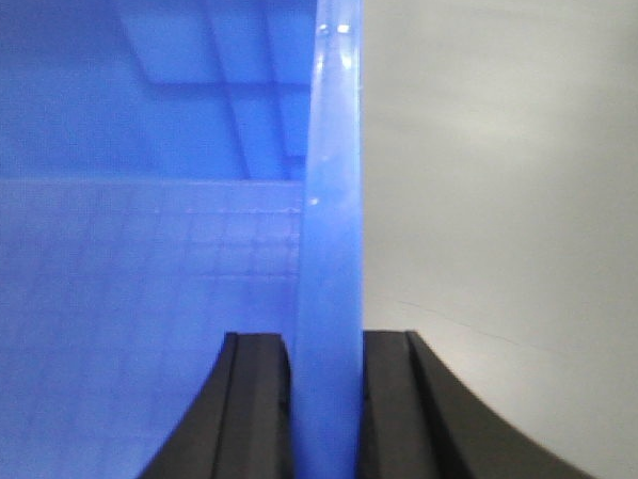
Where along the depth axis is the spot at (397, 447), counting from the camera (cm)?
Around 8.6 cm
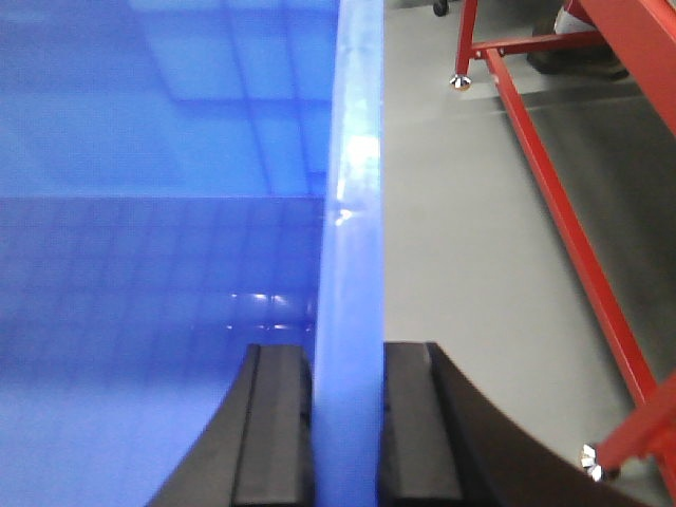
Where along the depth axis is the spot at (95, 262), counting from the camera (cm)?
Around 32.4 cm
